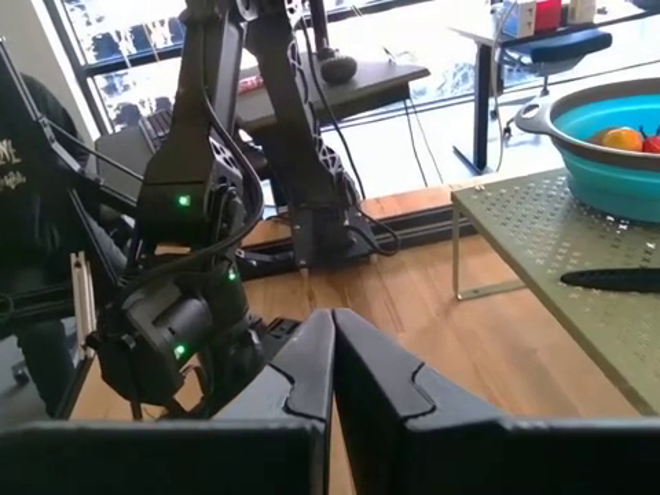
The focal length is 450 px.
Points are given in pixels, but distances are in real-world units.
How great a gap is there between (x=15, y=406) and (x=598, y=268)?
196.8 cm

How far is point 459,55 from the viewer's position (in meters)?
3.44

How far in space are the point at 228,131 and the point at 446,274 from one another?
394mm

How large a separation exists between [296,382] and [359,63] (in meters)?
1.19

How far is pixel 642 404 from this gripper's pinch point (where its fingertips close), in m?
0.25

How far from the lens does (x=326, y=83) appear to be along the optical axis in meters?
1.05

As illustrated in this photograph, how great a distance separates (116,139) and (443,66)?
2910mm

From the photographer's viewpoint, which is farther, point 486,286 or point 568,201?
point 486,286

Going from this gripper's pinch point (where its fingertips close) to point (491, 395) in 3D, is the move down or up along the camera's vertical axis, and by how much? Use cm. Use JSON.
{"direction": "down", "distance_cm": 13.1}

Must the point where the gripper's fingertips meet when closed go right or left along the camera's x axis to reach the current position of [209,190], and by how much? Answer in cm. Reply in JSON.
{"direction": "left", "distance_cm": 8.9}

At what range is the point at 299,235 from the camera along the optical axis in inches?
28.05

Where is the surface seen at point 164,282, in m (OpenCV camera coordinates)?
(-0.116, 0.024, 0.302)

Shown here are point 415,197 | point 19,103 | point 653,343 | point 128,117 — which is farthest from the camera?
point 128,117

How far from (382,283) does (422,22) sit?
3276 mm

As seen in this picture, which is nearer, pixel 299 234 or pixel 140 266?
pixel 140 266

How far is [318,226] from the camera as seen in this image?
2.249 ft

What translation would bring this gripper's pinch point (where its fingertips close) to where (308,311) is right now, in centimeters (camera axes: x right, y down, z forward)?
(-3.2, 6.9, 49.9)

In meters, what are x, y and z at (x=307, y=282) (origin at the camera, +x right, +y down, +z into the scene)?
(-0.035, 0.052, 0.663)

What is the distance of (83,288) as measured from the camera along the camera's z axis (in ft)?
1.98

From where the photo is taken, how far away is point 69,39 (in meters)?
3.01

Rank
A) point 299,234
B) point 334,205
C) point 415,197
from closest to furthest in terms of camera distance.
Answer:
point 334,205 < point 299,234 < point 415,197

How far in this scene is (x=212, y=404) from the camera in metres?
0.37

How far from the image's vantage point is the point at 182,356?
28.7 centimetres

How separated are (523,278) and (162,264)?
0.29 metres

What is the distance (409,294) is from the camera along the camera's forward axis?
608mm

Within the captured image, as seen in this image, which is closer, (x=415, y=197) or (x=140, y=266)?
(x=140, y=266)

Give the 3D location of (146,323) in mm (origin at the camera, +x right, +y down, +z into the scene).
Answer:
(-118, 49, 276)
